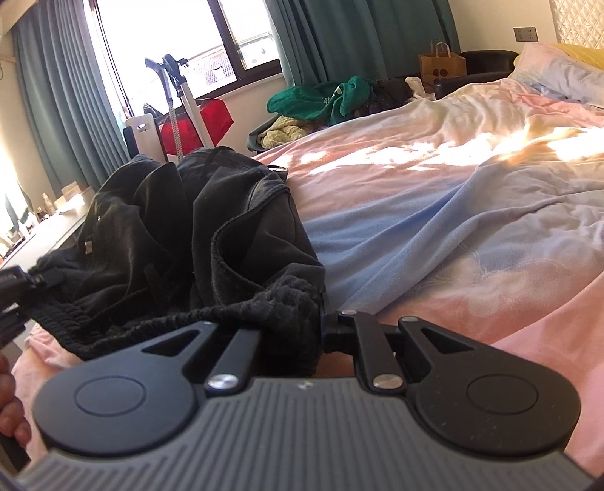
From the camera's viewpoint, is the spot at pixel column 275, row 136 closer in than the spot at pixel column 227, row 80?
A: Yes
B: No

A

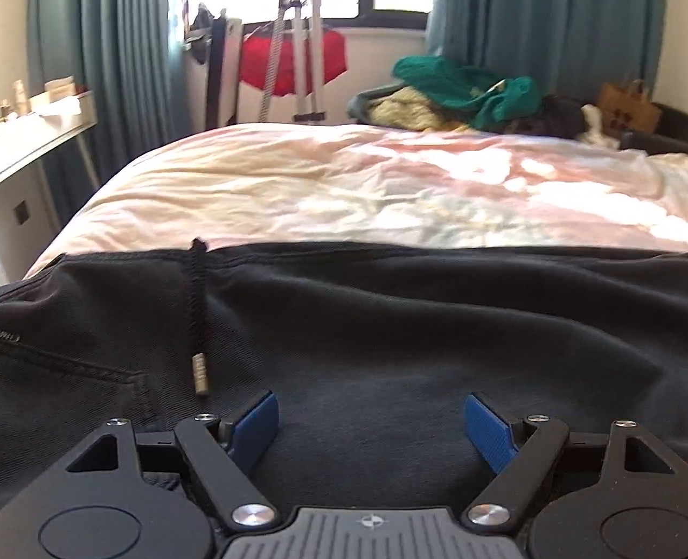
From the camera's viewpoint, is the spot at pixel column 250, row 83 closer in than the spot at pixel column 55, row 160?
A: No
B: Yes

B

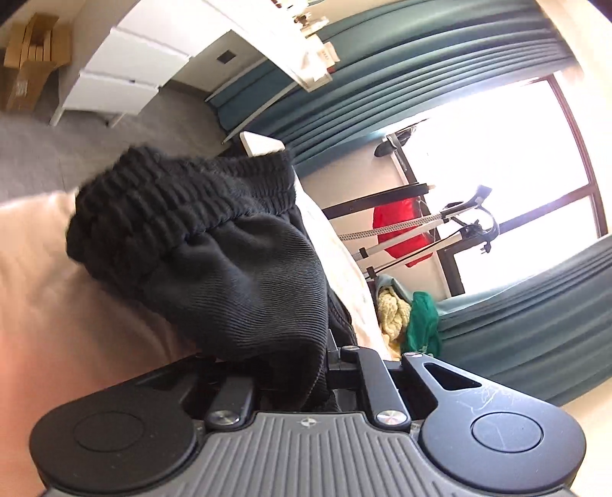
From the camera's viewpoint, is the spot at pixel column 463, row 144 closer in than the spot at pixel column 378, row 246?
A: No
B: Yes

A

